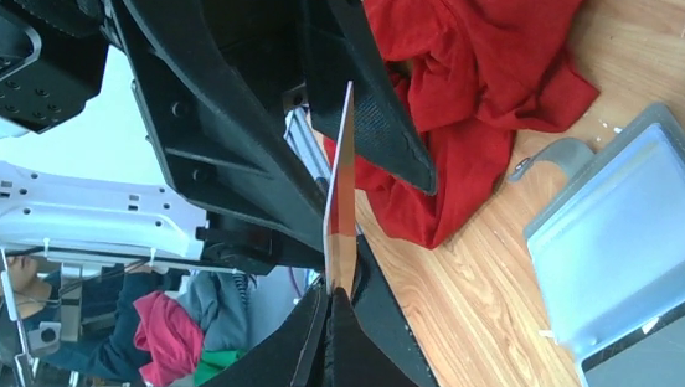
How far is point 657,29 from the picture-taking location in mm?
256

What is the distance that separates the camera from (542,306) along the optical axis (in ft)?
0.968

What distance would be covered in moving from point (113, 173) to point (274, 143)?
70.4 centimetres

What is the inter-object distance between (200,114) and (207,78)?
31 millimetres

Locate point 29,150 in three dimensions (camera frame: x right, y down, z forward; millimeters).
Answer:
(-440, -60, 755)

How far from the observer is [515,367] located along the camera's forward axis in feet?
1.006

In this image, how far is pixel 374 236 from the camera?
51.4 centimetres

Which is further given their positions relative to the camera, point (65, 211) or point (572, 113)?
point (65, 211)

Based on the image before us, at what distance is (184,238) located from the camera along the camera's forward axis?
50.6cm

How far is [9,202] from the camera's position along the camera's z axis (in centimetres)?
46.3

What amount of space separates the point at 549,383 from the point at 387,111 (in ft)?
0.597

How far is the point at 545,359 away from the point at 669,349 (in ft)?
0.274

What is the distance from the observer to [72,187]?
1.598 ft

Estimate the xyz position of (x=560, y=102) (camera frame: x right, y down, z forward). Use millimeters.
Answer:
(123, -51, 301)

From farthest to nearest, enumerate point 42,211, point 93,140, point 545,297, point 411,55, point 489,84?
1. point 93,140
2. point 42,211
3. point 411,55
4. point 489,84
5. point 545,297

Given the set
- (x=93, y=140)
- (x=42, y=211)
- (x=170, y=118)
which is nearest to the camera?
(x=170, y=118)

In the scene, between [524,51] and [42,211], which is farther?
[42,211]

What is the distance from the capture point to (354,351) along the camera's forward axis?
0.306ft

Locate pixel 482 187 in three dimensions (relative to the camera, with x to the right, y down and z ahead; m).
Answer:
(0.092, -0.003, 0.349)

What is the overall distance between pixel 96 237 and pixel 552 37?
415mm

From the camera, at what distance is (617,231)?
240 mm

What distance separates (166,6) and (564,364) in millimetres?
249

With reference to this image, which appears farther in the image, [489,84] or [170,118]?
[489,84]
